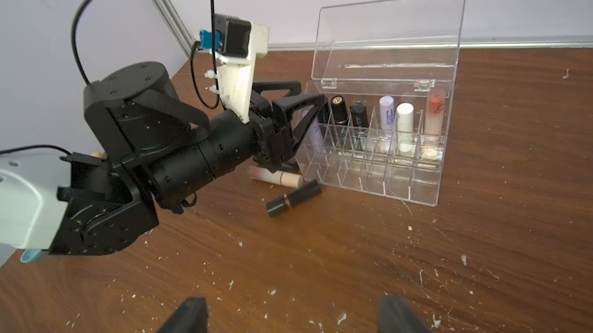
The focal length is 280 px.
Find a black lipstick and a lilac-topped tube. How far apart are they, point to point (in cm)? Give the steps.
Black lipstick: pixel (292, 198), depth: about 39.3 cm
Lilac-topped tube: pixel (316, 133), depth: about 38.7 cm
Offset across the image: about 9.0 cm
Depth offset = 39.3 - 38.7 = 0.6 cm
Distance = sqrt(offset across the image^2 + depth offset^2) = sqrt(9.0^2 + 0.6^2) = 9.0 cm
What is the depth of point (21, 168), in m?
0.20
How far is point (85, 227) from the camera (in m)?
0.23
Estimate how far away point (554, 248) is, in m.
0.28
